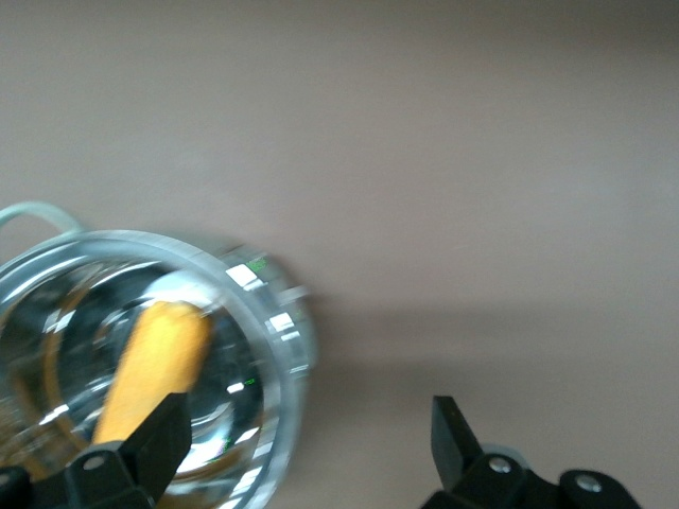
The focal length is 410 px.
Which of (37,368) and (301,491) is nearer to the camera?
(37,368)

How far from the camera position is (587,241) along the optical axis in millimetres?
426

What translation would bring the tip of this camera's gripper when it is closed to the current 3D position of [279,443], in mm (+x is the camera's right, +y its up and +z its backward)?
(-32, -70, -118)

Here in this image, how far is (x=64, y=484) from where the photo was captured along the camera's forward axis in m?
0.101

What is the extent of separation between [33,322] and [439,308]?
13.96 inches

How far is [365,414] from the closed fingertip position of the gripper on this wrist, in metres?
0.278

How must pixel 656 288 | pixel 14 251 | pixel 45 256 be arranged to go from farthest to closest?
pixel 656 288 → pixel 14 251 → pixel 45 256

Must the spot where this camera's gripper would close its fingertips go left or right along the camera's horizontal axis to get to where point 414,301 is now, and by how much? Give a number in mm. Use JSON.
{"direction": "right", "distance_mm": 84}

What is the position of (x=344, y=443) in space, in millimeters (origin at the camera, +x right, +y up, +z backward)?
(2, -193, -420)

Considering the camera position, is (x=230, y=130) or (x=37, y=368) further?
(x=230, y=130)

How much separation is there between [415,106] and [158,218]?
0.280 m

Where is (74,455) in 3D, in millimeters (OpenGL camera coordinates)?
(-223, -167, -339)

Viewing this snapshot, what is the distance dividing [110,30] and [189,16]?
7.7cm

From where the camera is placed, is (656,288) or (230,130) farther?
(656,288)

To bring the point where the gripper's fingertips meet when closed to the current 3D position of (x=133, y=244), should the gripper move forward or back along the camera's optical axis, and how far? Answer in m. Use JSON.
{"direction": "forward", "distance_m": 0.107}

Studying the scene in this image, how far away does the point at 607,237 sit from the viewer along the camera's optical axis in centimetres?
42.7

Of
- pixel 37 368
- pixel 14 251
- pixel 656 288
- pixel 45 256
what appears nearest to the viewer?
pixel 45 256

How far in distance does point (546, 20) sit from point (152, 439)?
497 millimetres

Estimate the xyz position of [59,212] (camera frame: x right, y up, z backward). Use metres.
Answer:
(-0.278, 0.043, -0.400)

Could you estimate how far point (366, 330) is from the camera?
0.418m

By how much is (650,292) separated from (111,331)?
1.769ft

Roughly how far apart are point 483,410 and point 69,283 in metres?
0.402

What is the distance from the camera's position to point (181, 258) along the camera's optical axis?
27.4 cm

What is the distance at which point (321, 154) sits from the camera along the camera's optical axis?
410 mm

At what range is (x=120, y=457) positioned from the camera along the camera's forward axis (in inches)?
4.44

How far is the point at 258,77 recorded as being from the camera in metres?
0.405

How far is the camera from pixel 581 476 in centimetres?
9.8
